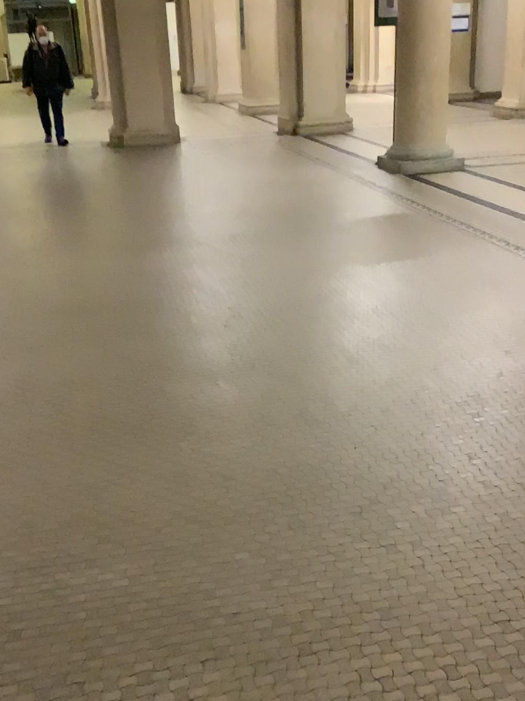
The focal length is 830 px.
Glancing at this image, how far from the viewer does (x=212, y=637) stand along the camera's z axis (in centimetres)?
206

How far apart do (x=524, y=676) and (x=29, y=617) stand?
4.11 ft

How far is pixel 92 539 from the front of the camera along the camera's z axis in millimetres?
2510

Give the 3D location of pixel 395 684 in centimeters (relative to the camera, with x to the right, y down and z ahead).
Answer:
(31, 77, 188)

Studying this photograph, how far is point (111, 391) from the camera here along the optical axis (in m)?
3.58

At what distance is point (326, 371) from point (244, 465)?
89 centimetres

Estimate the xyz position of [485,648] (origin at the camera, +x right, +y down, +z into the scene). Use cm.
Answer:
(54, 72, 198)

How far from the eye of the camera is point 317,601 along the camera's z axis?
2.18 metres

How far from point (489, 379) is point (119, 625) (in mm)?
2039

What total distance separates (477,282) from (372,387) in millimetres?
1711

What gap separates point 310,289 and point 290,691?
123 inches

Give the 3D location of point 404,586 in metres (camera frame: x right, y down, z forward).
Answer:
(0.39, 0.64, 2.23)

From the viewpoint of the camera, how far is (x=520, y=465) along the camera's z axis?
2825mm

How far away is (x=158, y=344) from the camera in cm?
407

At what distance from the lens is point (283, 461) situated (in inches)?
116

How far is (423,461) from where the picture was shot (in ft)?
9.46

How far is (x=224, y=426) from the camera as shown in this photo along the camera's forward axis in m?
3.22
